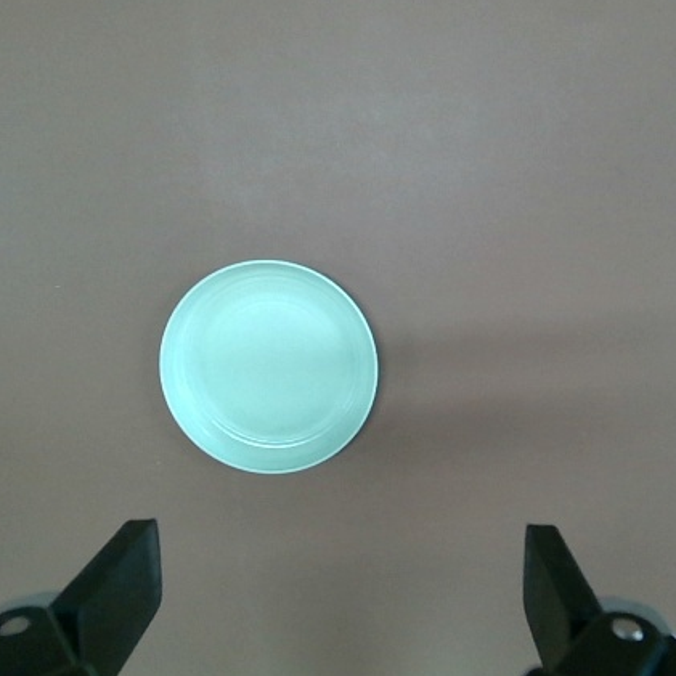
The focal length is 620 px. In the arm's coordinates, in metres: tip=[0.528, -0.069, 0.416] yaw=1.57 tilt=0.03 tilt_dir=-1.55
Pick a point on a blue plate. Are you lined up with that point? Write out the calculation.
Blue plate: at (268, 360)
Going straight down, the gripper lands at: (386, 325)
Error right in the image ≈ -0.111 m
Error up in the image ≈ -0.031 m
Image right, in the arm's axes = (cos(yaw), sin(yaw)) = (cos(1.57), sin(1.57)) = (0.001, 1.000)
Image up, in the arm's axes = (-sin(yaw), cos(yaw)) = (-1.000, 0.001)
Move = error right × image right + error up × image up = -0.111 × (0.001, 1.000) + (-0.031) × (-1.000, 0.001) = (0.031, -0.111) m
Goal = tip + move = (0.528, -0.069) + (0.031, -0.111) = (0.559, -0.180) m
Length of the move = √(0.031² + (-0.111)²) = 0.115 m
Lined up (within 0.02 m)? 0.115 ≥ 0.02, so no
